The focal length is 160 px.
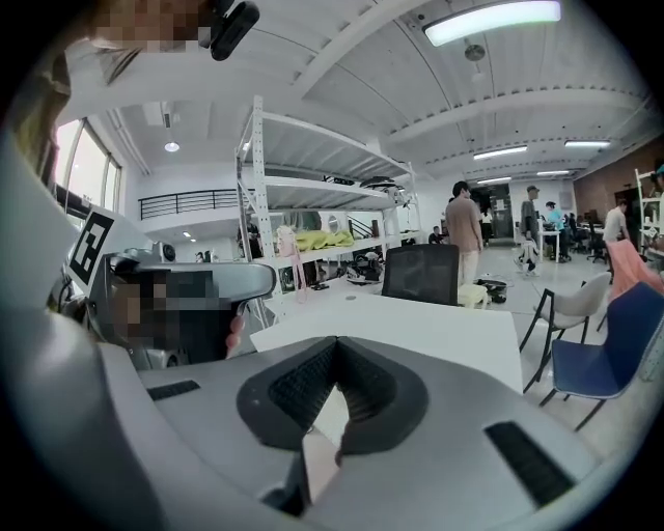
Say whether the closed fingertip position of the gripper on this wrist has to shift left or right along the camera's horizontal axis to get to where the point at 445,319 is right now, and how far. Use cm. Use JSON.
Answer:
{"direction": "right", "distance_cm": 40.1}

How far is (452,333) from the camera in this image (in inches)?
15.58

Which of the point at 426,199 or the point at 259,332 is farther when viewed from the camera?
the point at 426,199

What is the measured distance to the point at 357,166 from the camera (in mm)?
1619

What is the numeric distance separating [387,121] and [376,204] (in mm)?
1664

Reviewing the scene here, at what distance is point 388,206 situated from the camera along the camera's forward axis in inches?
83.25

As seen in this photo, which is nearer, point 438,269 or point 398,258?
point 438,269

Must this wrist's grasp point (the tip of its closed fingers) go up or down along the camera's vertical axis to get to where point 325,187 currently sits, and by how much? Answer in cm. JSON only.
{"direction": "up", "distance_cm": 51.9}

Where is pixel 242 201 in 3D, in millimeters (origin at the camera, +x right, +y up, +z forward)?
(-762, 481, 1128)

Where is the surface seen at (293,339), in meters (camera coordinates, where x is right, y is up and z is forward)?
(-0.155, -0.292, 0.528)

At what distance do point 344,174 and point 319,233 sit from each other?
1.180 metres

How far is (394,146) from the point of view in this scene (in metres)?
2.773

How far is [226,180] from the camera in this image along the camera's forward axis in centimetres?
545.7

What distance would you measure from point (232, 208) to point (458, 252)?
7.395 meters

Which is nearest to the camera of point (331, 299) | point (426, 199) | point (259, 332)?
point (259, 332)

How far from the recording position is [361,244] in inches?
45.78

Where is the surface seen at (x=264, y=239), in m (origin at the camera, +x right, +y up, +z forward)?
(-0.343, 0.103, 0.711)

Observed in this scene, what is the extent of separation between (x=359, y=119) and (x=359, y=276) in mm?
2418

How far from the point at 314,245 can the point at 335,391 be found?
2.916 feet

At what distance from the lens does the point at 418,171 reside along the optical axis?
374.5 centimetres

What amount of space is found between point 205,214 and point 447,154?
836.6 centimetres

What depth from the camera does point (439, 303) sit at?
2.585ft

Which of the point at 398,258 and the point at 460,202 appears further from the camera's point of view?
the point at 460,202

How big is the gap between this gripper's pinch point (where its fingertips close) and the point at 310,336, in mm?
491

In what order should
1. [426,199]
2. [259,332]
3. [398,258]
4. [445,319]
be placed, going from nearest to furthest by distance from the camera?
[445,319], [259,332], [398,258], [426,199]

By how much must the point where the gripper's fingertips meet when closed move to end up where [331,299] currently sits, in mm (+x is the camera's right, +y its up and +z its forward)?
(-15, -169, 770)

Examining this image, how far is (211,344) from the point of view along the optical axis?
12.4 centimetres
